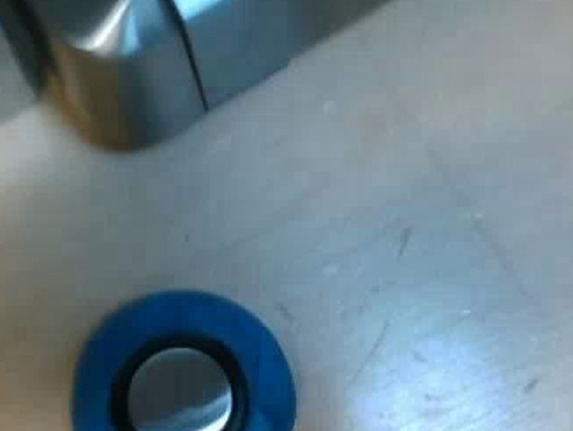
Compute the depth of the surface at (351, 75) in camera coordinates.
It's roughly 26.7 centimetres from the lens.
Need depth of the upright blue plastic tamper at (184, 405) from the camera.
That's 24.6 centimetres.
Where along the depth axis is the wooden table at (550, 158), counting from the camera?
About 26.8 centimetres.
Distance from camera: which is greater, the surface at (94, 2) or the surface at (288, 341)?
The surface at (288, 341) lies farther out.
